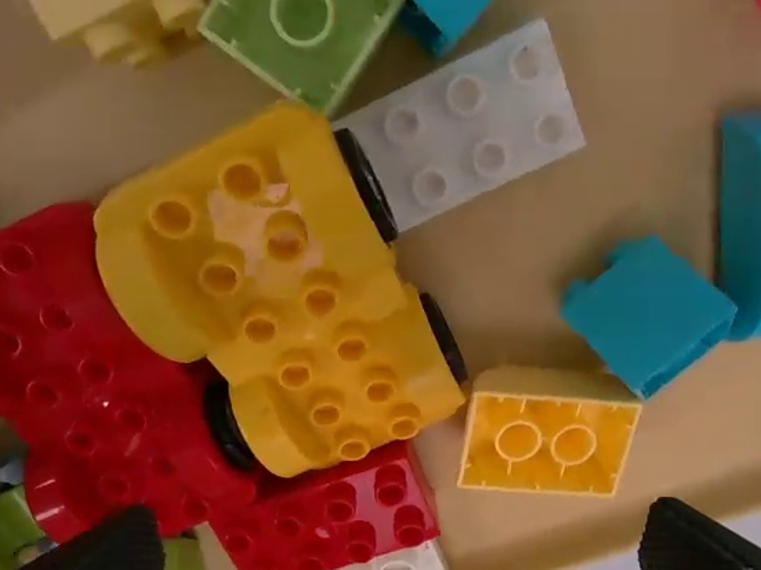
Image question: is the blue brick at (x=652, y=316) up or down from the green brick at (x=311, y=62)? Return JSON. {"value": "down"}
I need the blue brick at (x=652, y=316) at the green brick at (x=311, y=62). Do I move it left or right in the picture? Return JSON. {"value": "left"}
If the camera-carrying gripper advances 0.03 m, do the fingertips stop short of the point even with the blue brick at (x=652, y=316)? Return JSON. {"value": true}
